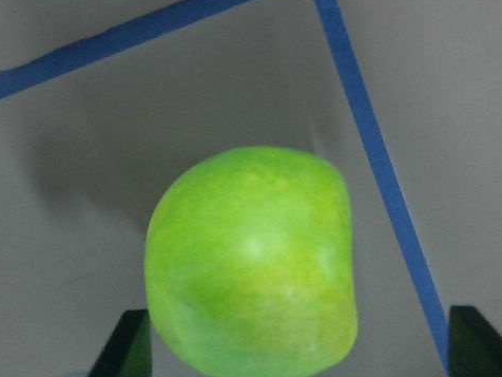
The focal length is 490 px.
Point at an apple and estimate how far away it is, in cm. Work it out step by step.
Location: (249, 268)
Edge pixels: (144, 272), (352, 261)
Size in pixels = √((352 - 144)² + (272 - 261)²) = 208 px
True size ≈ 6.8 cm
Distance = focal length · true size / size in pixels = 490 · 6.8 / 208 = 16.0 cm
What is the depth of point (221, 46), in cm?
20.3
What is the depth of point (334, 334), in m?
0.156
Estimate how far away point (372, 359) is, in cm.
24.1
